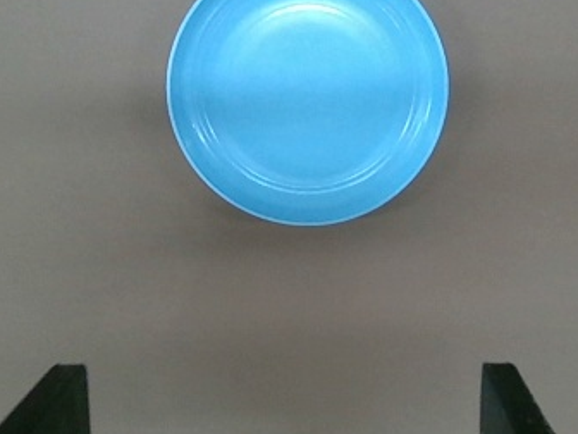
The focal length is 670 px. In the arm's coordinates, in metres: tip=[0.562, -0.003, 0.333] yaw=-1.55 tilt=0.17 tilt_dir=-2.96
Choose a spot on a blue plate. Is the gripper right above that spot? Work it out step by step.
Blue plate: pixel (310, 80)
Going straight down, the gripper lands at: (300, 96)
Offset right in the picture ≈ 0.008 m
Offset up in the picture ≈ 0.011 m
Picture right, in the arm's axes = (cos(yaw), sin(yaw)) = (cos(-1.55), sin(-1.55)) = (0.021, -1.000)
Picture up, in the arm's axes = (-sin(yaw), cos(yaw)) = (1.000, 0.021)
Move = offset right × picture right + offset up × picture up = 0.008 × (0.021, -1.000) + 0.011 × (1.000, 0.021) = (0.011, -0.008) m
New position = tip + move = (0.562, -0.003) + (0.011, -0.008) = (0.573, -0.011) m
Distance to move = √(0.011² + (-0.008)²) = 0.014 m
Lined up (within 0.02 m)? 0.014 < 0.02, so yes
